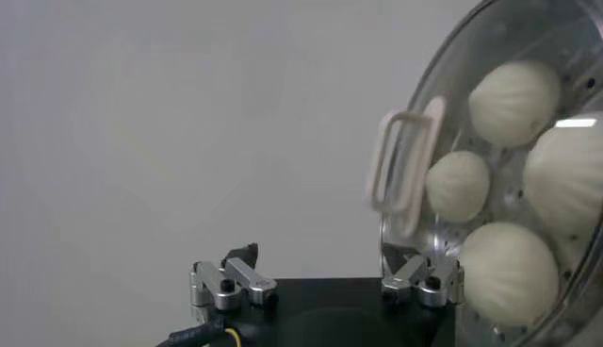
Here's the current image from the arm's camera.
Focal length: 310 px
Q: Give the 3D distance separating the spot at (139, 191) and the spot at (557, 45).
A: 63.2 cm
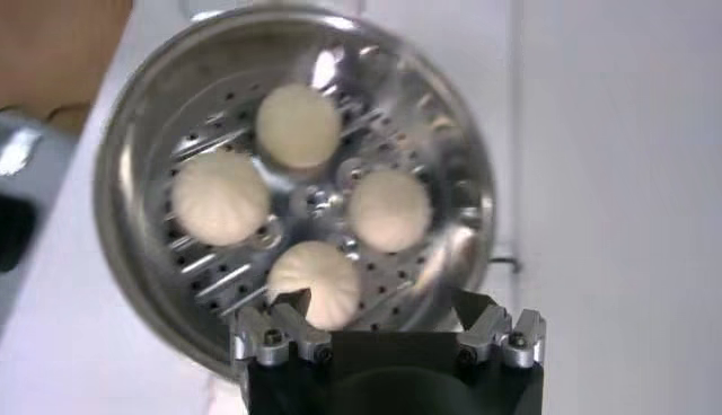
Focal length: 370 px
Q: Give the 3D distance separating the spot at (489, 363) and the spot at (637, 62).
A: 67.1 cm
